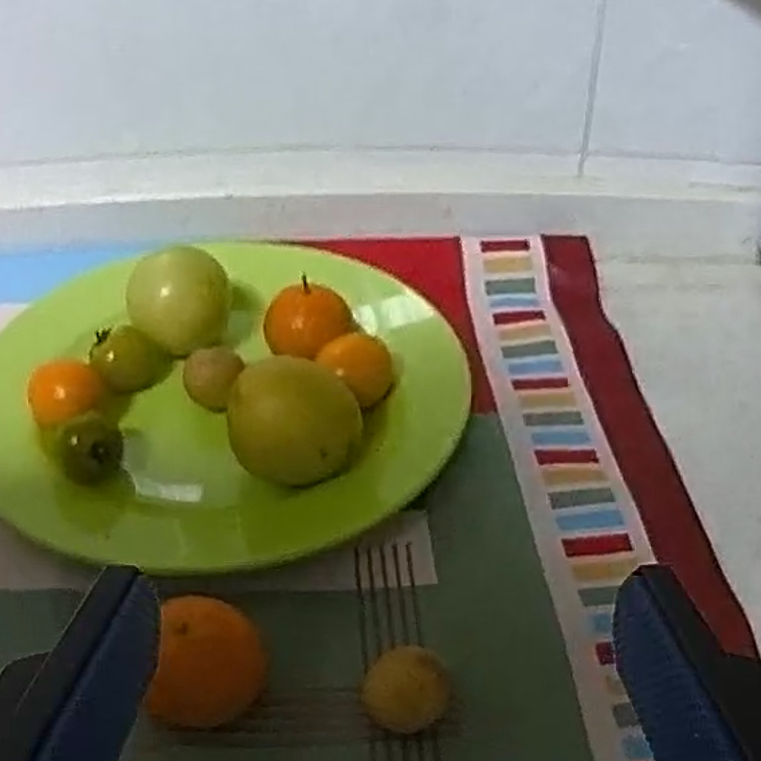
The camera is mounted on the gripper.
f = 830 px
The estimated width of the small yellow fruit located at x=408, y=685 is 2.6 cm.
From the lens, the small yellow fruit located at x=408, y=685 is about 22.8 cm away.
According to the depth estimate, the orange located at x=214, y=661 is 22.2 cm from the camera.
